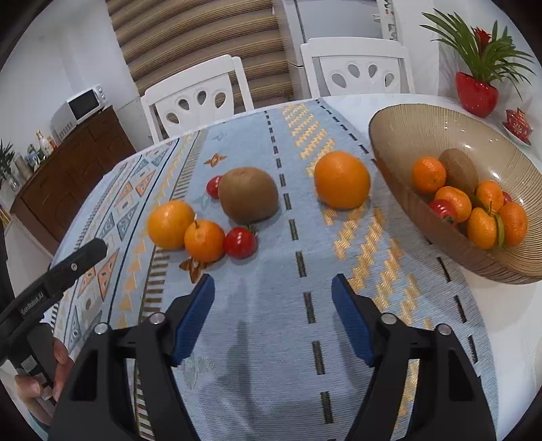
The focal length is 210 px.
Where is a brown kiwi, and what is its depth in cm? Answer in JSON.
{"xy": [247, 192], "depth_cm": 18.7}
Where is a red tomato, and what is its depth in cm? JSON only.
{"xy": [240, 242], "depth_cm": 18.1}
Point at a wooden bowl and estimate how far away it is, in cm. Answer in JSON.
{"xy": [403, 132], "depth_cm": 20.7}
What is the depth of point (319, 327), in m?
0.139
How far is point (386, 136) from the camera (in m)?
0.196
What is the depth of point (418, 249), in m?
0.155
